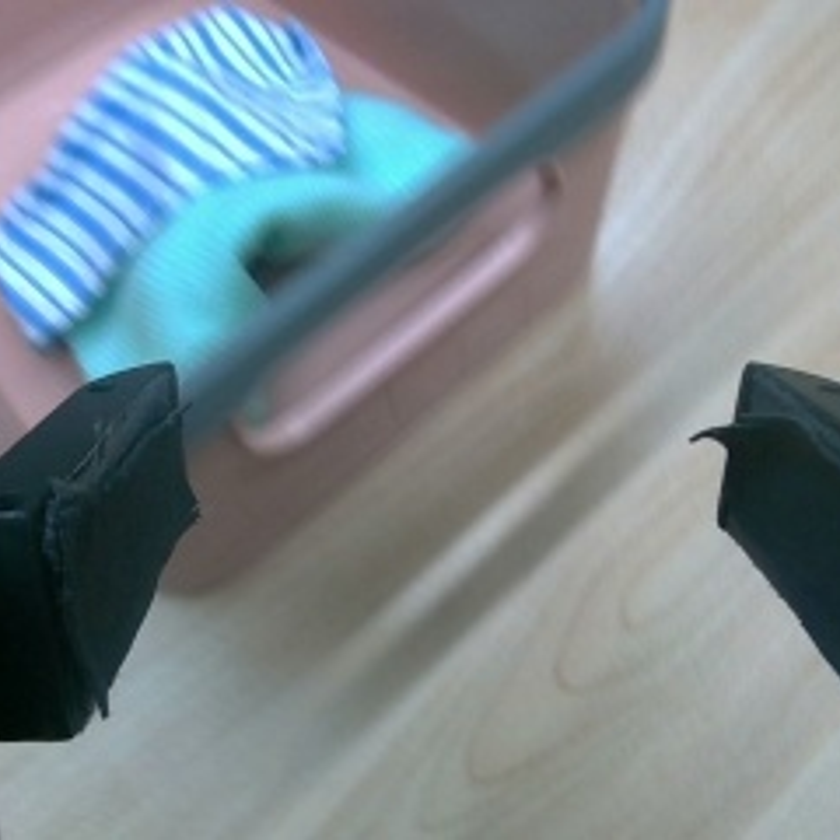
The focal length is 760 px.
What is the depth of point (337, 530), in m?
0.206
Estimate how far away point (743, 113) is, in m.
0.252
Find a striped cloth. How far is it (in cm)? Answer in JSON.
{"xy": [208, 113], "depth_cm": 20.9}
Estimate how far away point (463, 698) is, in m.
0.182
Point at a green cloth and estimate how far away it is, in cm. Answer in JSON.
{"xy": [183, 299], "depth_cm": 18.6}
